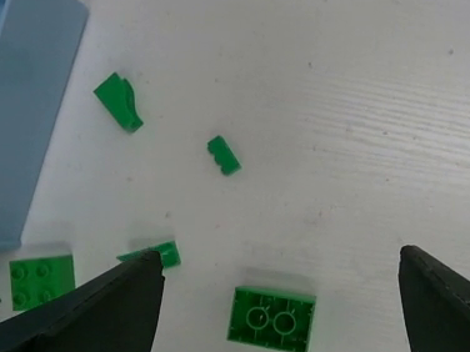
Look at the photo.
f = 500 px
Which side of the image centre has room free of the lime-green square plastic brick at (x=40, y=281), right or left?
right
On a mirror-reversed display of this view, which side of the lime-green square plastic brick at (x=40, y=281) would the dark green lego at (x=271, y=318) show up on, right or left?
left
